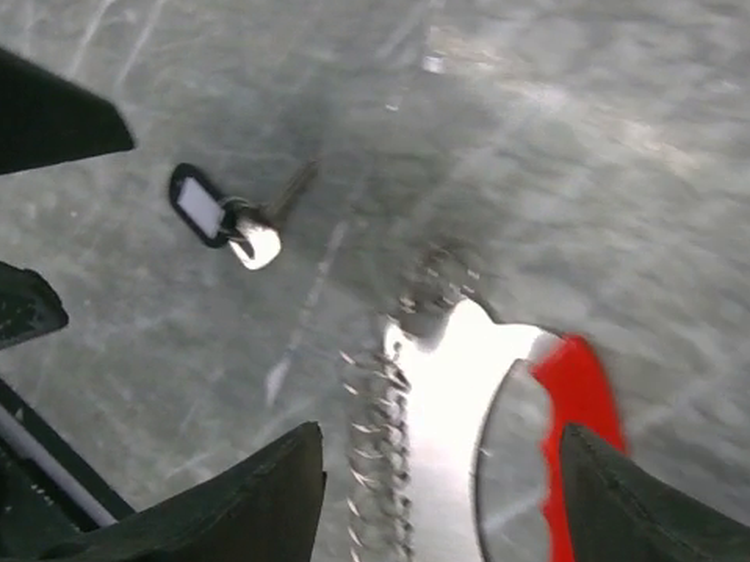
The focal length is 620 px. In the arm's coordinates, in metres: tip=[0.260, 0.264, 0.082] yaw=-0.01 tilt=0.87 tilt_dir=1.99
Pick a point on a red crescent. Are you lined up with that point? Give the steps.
Red crescent: pixel (578, 387)
Going straight down, the gripper lands at: (539, 393)
Gap right in the image ≈ 0.015 m
Gap up in the image ≈ 0.004 m
Image right, in the arm's axes = (cos(yaw), sin(yaw)) = (cos(-0.01), sin(-0.01)) = (1.000, -0.010)
Image up, in the arm's axes = (-sin(yaw), cos(yaw)) = (0.010, 1.000)
Move = gap right × image right + gap up × image up = 0.015 × (1.000, -0.010) + 0.004 × (0.010, 1.000) = (0.015, 0.004) m
Target = tip + move = (0.260, 0.264) + (0.015, 0.004) = (0.275, 0.268) m
Length of the move = √(0.015² + 0.004²) = 0.016 m
Lined up (within 0.02 m)? 0.016 < 0.02, so yes
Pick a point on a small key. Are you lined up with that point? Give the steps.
Small key: pixel (227, 221)
Going straight down, the gripper lands at: (539, 393)
Gap right in the image ≈ -0.131 m
Gap up in the image ≈ 0.065 m
Image right, in the arm's axes = (cos(yaw), sin(yaw)) = (cos(-0.01), sin(-0.01)) = (1.000, -0.010)
Image up, in the arm's axes = (-sin(yaw), cos(yaw)) = (0.010, 1.000)
Move = gap right × image right + gap up × image up = -0.131 × (1.000, -0.010) + 0.065 × (0.010, 1.000) = (-0.130, 0.066) m
Target = tip + move = (0.260, 0.264) + (-0.130, 0.066) = (0.130, 0.330) m
Length of the move = √((-0.130)² + 0.066²) = 0.146 m
Lined up (within 0.02 m)? 0.146 ≥ 0.02, so no
